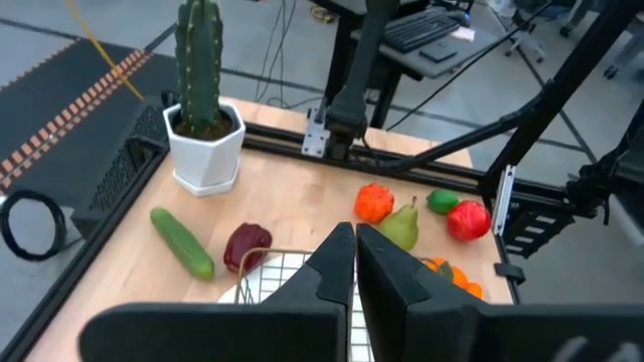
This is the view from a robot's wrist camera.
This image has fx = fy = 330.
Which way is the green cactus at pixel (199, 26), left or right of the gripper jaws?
left
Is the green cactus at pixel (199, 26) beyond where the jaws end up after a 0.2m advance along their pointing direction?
yes
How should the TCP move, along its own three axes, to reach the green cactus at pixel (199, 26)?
left by 0.177m; up by 0.106m; forward by 0.377m
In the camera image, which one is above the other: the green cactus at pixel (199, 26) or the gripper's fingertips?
the green cactus at pixel (199, 26)
